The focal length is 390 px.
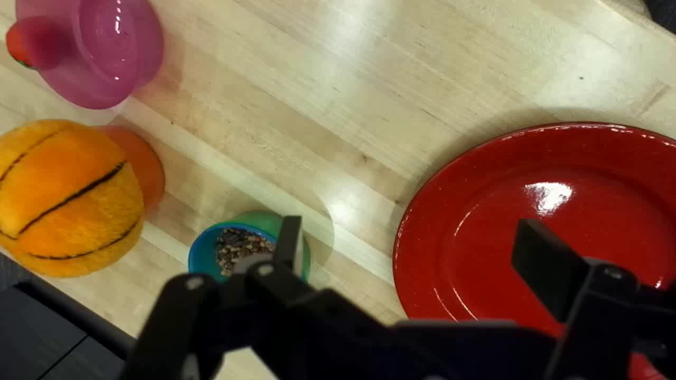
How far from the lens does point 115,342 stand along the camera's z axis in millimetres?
1177

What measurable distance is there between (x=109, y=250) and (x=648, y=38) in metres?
0.42

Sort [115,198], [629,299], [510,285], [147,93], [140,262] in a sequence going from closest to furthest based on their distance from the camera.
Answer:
[629,299] < [115,198] < [510,285] < [147,93] < [140,262]

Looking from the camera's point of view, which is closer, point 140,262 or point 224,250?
point 224,250

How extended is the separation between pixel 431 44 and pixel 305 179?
0.534 ft

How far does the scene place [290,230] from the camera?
141 millimetres

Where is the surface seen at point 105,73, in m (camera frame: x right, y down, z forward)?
(-0.227, -0.114, 0.379)

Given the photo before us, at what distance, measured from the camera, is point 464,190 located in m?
0.31

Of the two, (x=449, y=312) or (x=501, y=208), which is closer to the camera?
(x=501, y=208)

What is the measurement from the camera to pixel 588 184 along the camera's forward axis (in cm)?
29.7

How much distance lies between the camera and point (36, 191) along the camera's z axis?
0.29 m

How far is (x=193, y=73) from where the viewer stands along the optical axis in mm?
356

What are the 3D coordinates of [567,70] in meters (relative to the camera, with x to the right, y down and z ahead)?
(0.164, -0.085, 0.277)

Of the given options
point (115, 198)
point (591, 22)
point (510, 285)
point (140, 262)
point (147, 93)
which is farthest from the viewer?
point (140, 262)

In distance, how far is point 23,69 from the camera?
0.41 metres

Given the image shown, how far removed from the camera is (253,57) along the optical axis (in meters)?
0.34

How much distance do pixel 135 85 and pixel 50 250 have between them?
0.15 m

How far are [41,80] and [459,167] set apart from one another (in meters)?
0.43

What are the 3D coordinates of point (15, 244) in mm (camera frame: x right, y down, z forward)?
(-244, 41, 292)

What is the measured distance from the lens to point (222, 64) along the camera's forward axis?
34.5 centimetres

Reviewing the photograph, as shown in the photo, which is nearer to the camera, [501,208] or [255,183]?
[501,208]

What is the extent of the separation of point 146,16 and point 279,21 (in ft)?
0.36

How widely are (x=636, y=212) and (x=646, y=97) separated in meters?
0.09
